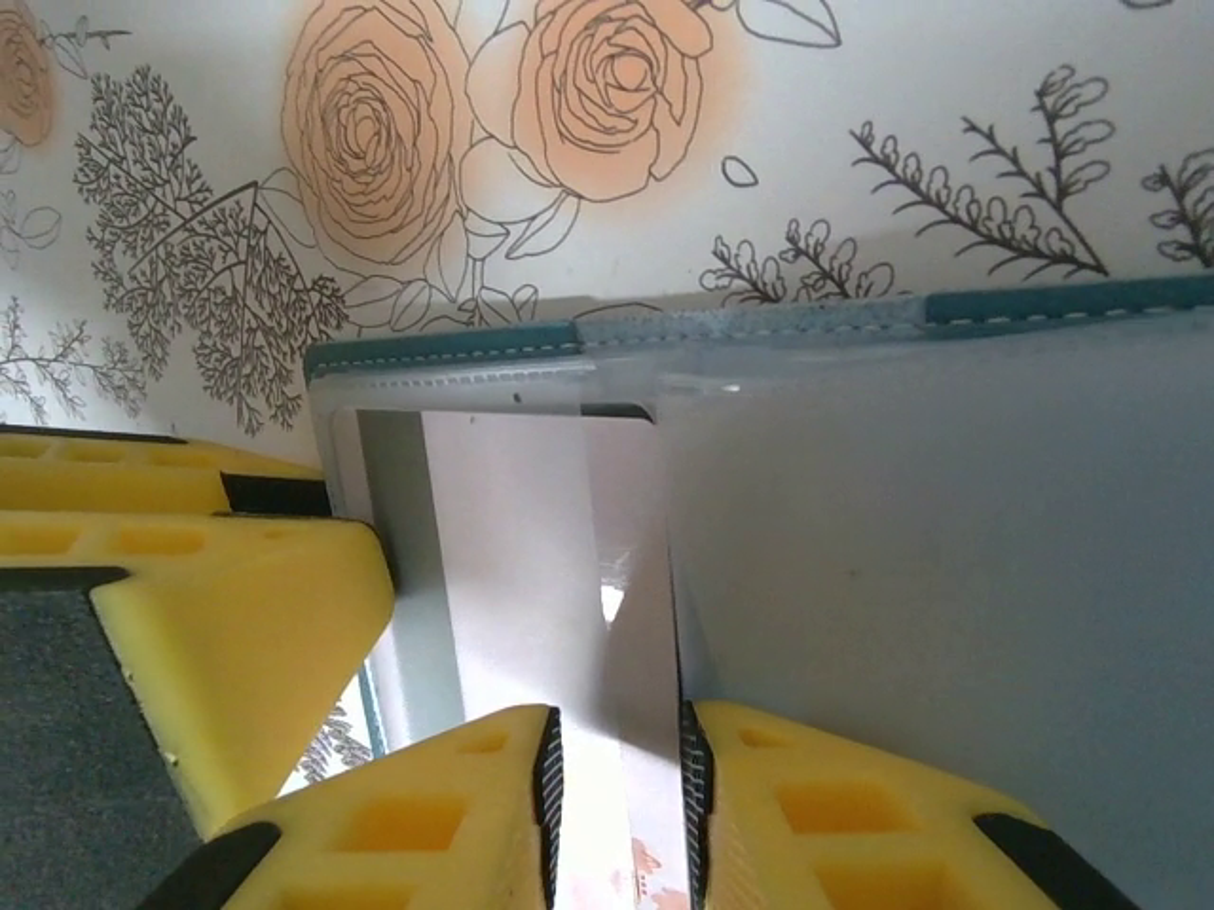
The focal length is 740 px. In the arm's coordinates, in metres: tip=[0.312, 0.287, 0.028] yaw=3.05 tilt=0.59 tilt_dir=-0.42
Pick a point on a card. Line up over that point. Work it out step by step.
Card: at (503, 569)
Where the gripper would land: (633, 724)
Error right in the picture ≈ -0.020 m
Error up in the picture ≈ 0.018 m
Picture right, in the arm's axes = (cos(yaw), sin(yaw)) = (cos(3.05), sin(3.05)) = (-0.996, 0.091)
Picture up, in the arm's axes = (-sin(yaw), cos(yaw)) = (-0.091, -0.996)
Move = error right * picture right + error up * picture up = -0.020 * (-0.996, 0.091) + 0.018 * (-0.091, -0.996) = (0.018, -0.020) m
Target = tip + move = (0.312, 0.287) + (0.018, -0.020) = (0.330, 0.267) m
Distance to move = sqrt(0.018^2 + (-0.020)^2) = 0.027 m
Lined up before the move (within 0.02 m)? 0.027 >= 0.02, so no
